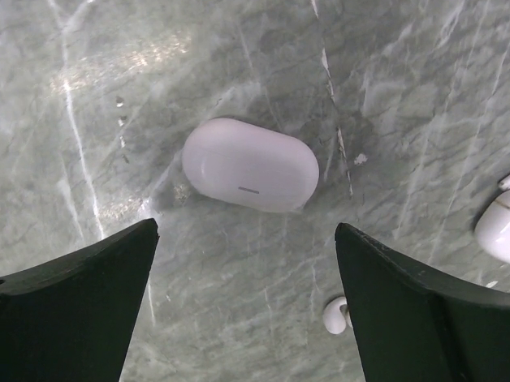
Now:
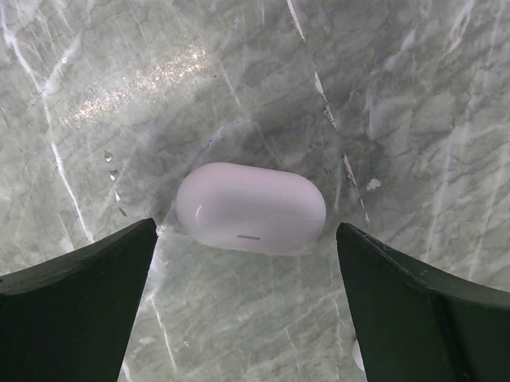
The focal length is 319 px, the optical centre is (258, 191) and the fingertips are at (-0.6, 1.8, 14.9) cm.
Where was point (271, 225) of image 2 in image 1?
[271, 181]
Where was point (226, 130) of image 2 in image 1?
[236, 90]
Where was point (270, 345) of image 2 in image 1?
[248, 305]
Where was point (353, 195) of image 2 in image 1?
[342, 167]
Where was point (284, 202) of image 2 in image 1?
[285, 161]
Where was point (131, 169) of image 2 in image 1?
[140, 116]
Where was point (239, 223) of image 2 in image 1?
[242, 176]
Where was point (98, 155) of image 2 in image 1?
[110, 99]
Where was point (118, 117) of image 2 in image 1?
[136, 64]
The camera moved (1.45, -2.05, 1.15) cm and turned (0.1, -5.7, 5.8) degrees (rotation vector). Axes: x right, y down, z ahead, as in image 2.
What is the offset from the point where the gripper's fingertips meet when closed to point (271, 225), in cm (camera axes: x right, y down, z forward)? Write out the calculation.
Match in image 1: (271, 181)
Lens distortion: small
With the camera's turn undone = (271, 181) rotated by (-0.1, 5.7, -5.8) degrees = (302, 179)
Parallax in y = 179 - 225 = -46 px
Pixels from centre = 179 - 191 = -12 px
Depth = (focal length · move down - pixels from centre · move ahead) / parallax = (319 · (-2.05) - (-12) · 1.15) / (-46) = (-653.95 - (-13.8)) / (-46) = -640.15 / (-46) = 13.9 cm
Right of the camera = (x - centre x) · depth / focal length = (271 - 258) · 13.9 / 319 = 0.6 cm
Down from the camera = (y - centre y) · depth / focal length = (225 - 191) · 13.9 / 319 = 1.5 cm
From the fingertips = (right, down, depth) - fingertips = (0.6, 1.5, 13.9) - (-0.6, 1.8, 14.9) = (1.2, -0.3, -1.0) cm
Between the fingers? yes
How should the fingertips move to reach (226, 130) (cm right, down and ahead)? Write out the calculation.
Match in image 1: (236, 90)
Lens distortion: small
With the camera's turn undone = (236, 90) rotated by (-0.1, 5.7, -5.8) degrees = (258, 92)
Parallax in y = 92 - 130 = -38 px
Pixels from centre = 92 - 191 = -99 px
Depth = (focal length · move down - pixels from centre · move ahead) / parallax = (319 · (-2.05) - (-99) · 1.15) / (-38) = (-653.95 - (-113.85)) / (-38) = -540.1 / (-38) = 14.2 cm
Right of the camera = (x - centre x) · depth / focal length = (226 - 258) · 14.2 / 319 = -1.4 cm
Down from the camera = (y - centre y) · depth / focal length = (130 - 191) · 14.2 / 319 = -2.7 cm
From the fingertips = (right, down, depth) - fingertips = (-1.4, -2.7, 14.2) - (-0.6, 1.8, 14.9) = (-0.8, -4.5, -0.7) cm
Between the fingers? no
